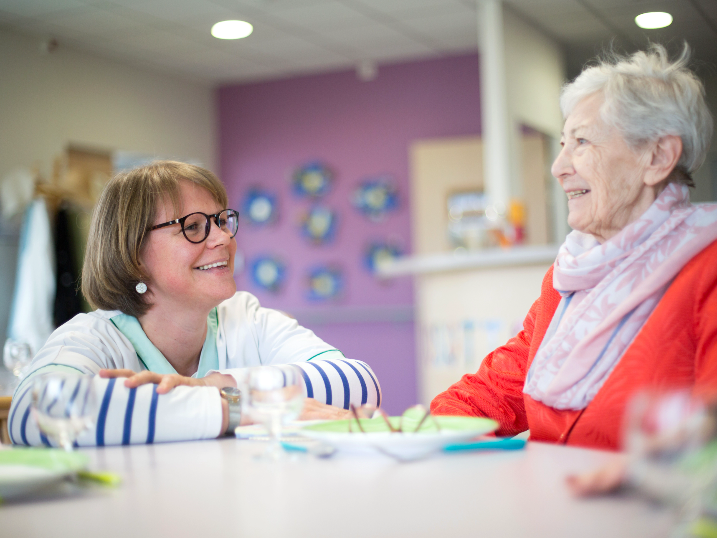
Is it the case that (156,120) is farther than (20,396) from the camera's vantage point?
Yes

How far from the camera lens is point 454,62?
5.72m

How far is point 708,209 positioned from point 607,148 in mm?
232

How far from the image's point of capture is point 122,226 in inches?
64.6

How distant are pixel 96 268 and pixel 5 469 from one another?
86cm

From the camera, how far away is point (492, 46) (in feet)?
15.1

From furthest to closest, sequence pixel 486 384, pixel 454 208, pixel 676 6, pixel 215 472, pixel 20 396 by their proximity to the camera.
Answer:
pixel 454 208, pixel 676 6, pixel 486 384, pixel 20 396, pixel 215 472

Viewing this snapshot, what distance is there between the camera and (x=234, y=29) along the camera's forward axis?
4.96 metres

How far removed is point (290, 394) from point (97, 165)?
16.2 feet

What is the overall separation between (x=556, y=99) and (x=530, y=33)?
58 centimetres

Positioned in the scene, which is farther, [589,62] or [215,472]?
[589,62]

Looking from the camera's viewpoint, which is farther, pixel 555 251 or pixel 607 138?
pixel 555 251

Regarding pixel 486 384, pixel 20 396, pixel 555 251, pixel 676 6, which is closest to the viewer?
pixel 20 396

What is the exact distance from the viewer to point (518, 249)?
3.63 metres

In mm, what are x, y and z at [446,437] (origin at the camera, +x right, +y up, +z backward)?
(113, -216, -967)

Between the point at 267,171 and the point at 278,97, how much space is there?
632 mm

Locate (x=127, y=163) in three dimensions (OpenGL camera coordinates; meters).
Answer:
(-1.75, 0.80, -5.72)

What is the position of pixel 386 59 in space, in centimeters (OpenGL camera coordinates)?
(22, 163, -583)

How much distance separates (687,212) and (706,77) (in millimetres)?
619

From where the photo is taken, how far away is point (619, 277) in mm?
1313

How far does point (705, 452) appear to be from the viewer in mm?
609

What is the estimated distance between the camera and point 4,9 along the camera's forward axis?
4532mm

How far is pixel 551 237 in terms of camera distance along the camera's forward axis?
16.9 feet
